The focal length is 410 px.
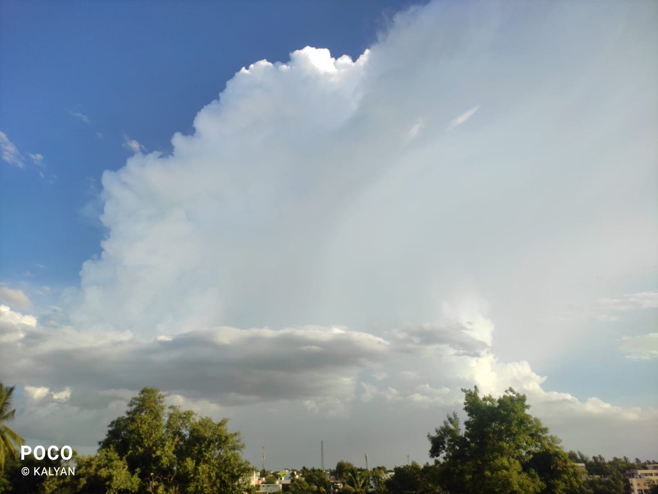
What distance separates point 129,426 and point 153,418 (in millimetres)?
2041

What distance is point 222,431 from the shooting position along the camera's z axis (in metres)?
35.7

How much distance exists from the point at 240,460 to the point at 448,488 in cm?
2203

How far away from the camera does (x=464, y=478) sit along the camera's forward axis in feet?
127

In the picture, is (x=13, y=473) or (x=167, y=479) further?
(x=13, y=473)

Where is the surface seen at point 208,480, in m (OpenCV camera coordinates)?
(-9.74, 18.86, 33.47)

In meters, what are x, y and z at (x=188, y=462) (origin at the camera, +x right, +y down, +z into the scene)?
(-11.18, 17.20, 33.00)

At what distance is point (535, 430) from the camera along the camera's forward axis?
41688mm

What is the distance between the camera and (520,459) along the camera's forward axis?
3984cm

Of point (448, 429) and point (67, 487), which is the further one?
point (448, 429)

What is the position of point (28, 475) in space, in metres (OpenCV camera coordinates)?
(-30.44, 23.14, 41.84)

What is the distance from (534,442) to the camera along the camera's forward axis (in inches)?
1617

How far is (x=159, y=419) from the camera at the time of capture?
36.3m

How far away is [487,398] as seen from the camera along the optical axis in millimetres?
44406

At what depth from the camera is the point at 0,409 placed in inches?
1483

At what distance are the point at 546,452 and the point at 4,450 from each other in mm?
49800

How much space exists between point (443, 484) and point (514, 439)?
895cm

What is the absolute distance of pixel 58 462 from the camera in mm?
37281

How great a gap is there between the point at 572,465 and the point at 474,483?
10046mm

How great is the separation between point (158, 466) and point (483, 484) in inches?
1114
